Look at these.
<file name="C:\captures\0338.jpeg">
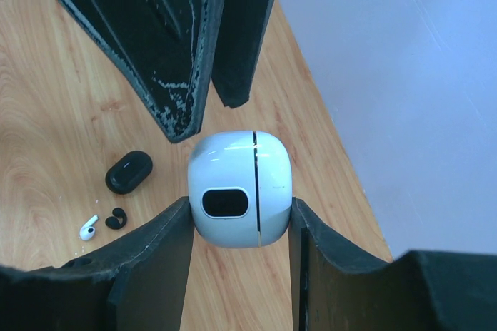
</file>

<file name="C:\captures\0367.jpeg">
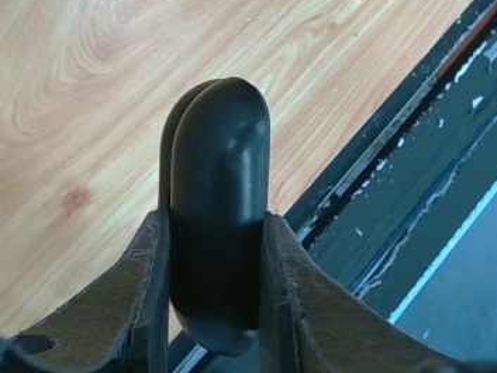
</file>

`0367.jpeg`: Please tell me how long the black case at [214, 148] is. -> 6.2 centimetres
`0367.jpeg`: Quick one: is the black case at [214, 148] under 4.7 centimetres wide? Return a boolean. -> true
